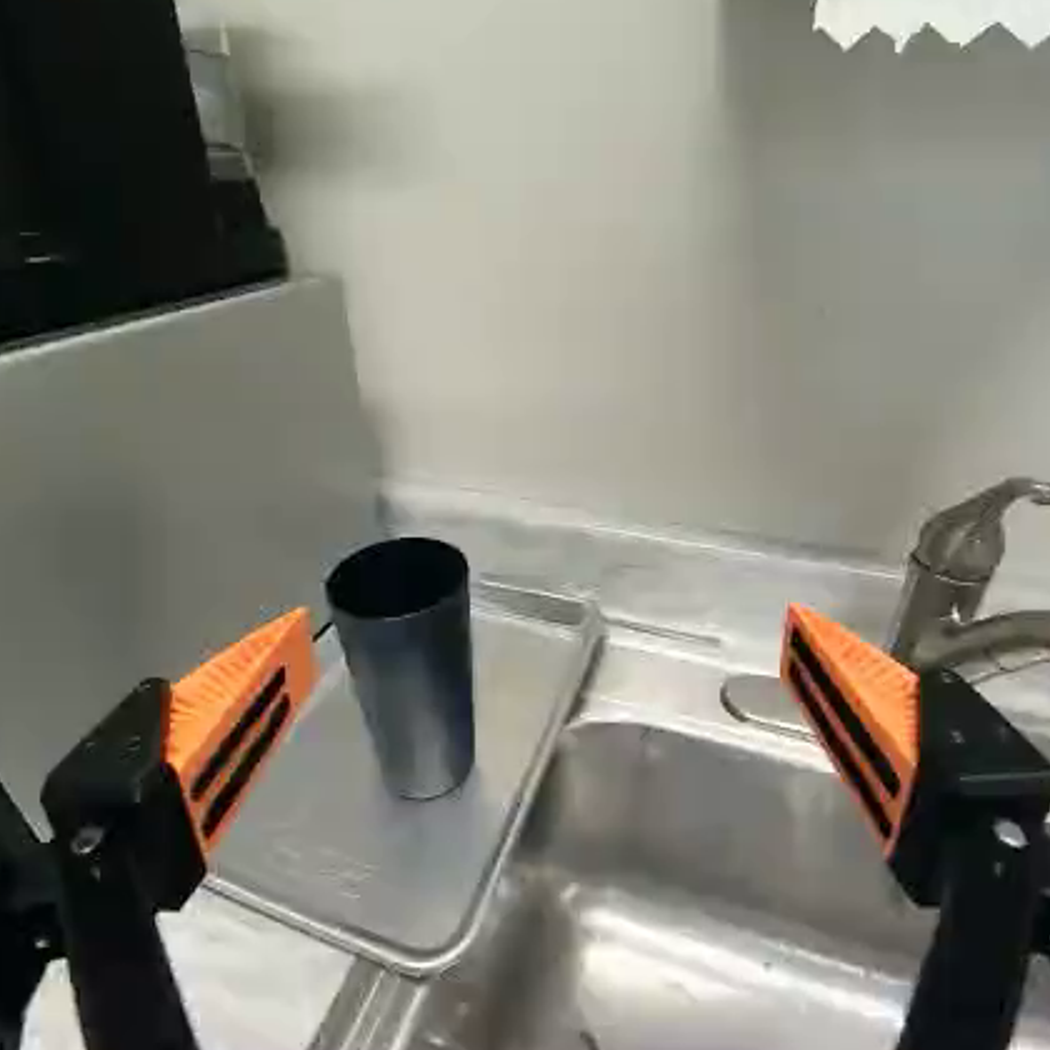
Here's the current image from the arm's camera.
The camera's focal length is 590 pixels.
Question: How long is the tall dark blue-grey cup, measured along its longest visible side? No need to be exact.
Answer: ~7 in

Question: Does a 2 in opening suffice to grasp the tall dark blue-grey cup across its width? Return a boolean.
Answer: False

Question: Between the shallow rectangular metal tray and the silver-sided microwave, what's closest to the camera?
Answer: The silver-sided microwave

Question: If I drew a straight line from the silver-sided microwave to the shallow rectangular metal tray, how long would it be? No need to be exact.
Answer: ~9 in

